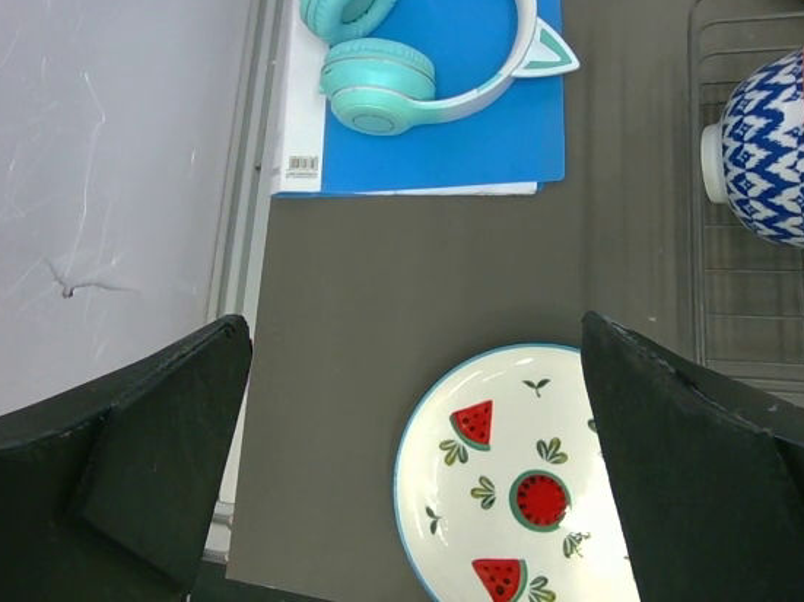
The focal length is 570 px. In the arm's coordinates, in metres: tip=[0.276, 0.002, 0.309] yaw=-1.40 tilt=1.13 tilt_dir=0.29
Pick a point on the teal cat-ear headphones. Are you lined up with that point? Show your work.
Teal cat-ear headphones: at (377, 80)
Where the gripper would land, going straight down: (514, 371)
Error right in the picture ≈ -0.082 m
Error up in the picture ≈ 0.206 m
Picture right, in the arm's axes = (cos(yaw), sin(yaw)) = (cos(-1.40), sin(-1.40)) = (0.170, -0.985)
Picture up, in the arm's axes = (-sin(yaw), cos(yaw)) = (0.985, 0.170)
Move = error right × picture right + error up × picture up = -0.082 × (0.170, -0.985) + 0.206 × (0.985, 0.170) = (0.189, 0.116) m
New position = tip + move = (0.276, 0.002) + (0.189, 0.116) = (0.465, 0.118) m
Distance to move = √(0.189² + 0.116²) = 0.222 m
Lined up (within 0.02 m)? 0.222 ≥ 0.02, so no
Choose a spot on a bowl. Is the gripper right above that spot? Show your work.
Bowl: at (762, 156)
Where the gripper would land, going straight down: (514, 371)
Error right in the picture ≈ 0.144 m
Error up in the picture ≈ 0.103 m
Picture right, in the arm's axes = (cos(yaw), sin(yaw)) = (cos(-1.40), sin(-1.40)) = (0.170, -0.985)
Picture up, in the arm's axes = (-sin(yaw), cos(yaw)) = (0.985, 0.170)
Move = error right × picture right + error up × picture up = 0.144 × (0.170, -0.985) + 0.103 × (0.985, 0.170) = (0.126, -0.124) m
New position = tip + move = (0.276, 0.002) + (0.126, -0.124) = (0.402, -0.122) m
Distance to move = √(0.126² + (-0.124)²) = 0.177 m
Lined up (within 0.02 m)? 0.177 ≥ 0.02, so no
